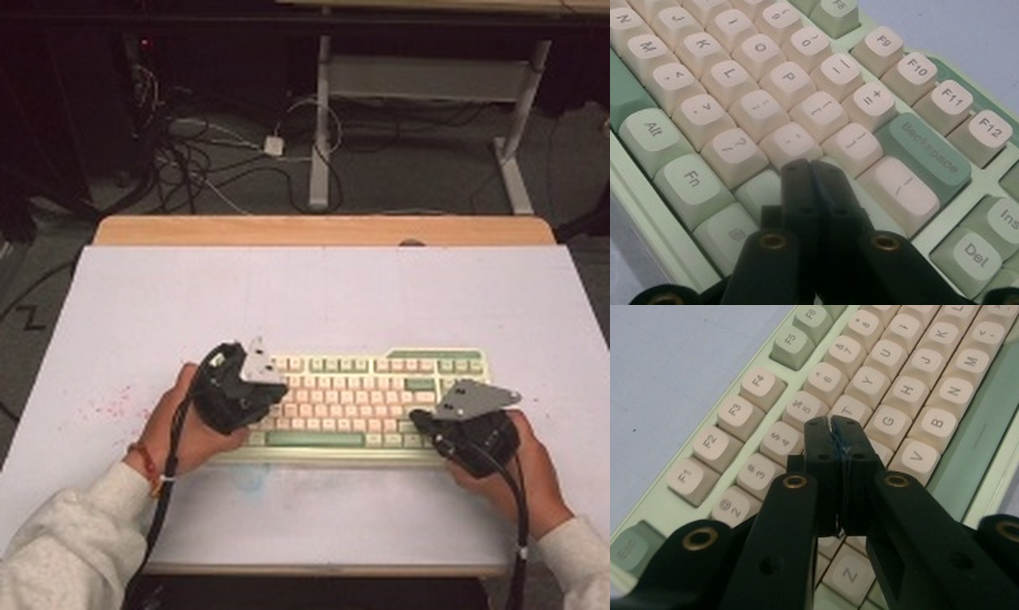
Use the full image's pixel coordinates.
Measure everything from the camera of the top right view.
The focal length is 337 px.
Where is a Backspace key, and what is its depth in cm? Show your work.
Pixel: (923, 152)
Endpoints: (890, 122), (961, 189)
Span in pixels = √((961 - 890)² + (189 - 122)²) = 98 px
Real span ≈ 3.5 cm
Distance from the camera = focal length · real span / span in pixels = 337 · 3.5 / 98 = 12.0 cm
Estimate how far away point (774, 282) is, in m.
0.061
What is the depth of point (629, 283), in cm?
11.5
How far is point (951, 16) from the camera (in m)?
0.240
